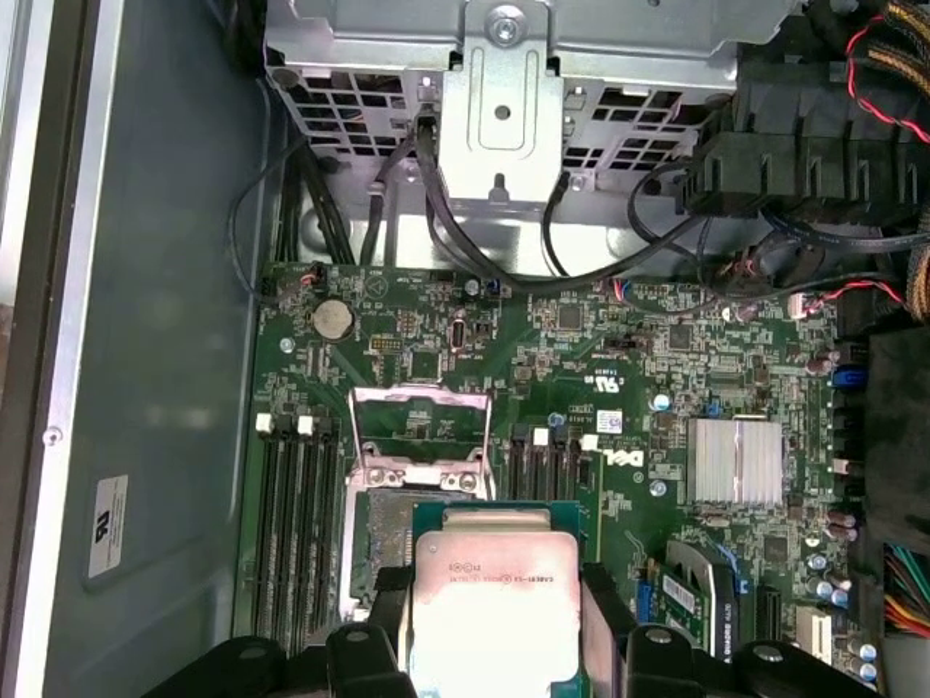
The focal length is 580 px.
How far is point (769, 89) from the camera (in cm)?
23.0
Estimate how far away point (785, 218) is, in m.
0.246
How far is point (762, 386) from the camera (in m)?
0.299
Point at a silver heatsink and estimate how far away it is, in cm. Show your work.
Location: (734, 454)
Edge pixels: (689, 460), (782, 463)
Size in the image = sqrt((782 - 689)**2 + (463 - 460)**2) = 93 px
Physical size ~ 4.5 cm
Depth = focal length * physical size / size in the image = 580 * 4.5 / 93 = 28.1 cm
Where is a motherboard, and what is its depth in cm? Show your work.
Location: (683, 425)
Edge pixels: (247, 455), (832, 482)
Size in the image = sqrt((832 - 247)**2 + (482 - 455)**2) = 586 px
Physical size ~ 30.0 cm
Depth = focal length * physical size / size in the image = 580 * 30.0 / 586 = 29.7 cm
